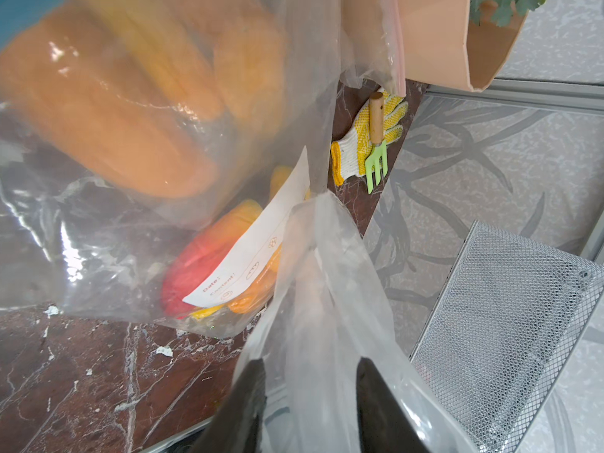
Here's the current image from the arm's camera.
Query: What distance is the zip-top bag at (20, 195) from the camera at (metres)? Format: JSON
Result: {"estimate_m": 0.187}
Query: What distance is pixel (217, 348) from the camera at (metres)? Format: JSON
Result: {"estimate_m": 0.392}
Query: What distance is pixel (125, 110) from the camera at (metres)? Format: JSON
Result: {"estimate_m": 0.157}
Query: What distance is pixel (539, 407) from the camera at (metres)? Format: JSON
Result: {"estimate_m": 0.419}
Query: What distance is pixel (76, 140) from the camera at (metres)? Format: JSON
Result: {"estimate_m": 0.153}
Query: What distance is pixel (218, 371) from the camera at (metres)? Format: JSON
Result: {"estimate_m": 0.412}
